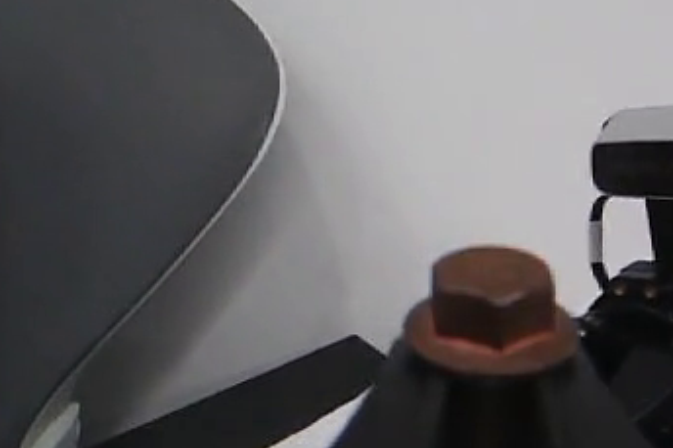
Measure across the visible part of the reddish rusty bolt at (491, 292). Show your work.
True size ≈ 1.4 cm
Endpoints: (491, 247), (491, 374)
Apparent size = 374 - 247 = 127 px
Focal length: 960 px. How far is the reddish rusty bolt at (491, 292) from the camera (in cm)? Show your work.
Depth = focal length · true size / apparent size = 960 · 1.4 / 127 = 10.6 cm
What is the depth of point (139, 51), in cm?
86.8
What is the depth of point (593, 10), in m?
0.743
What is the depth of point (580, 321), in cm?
31.5
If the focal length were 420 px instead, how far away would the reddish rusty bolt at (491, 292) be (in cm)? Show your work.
Depth = focal length · true size / apparent size = 420 · 1.4 / 127 = 4.6 cm
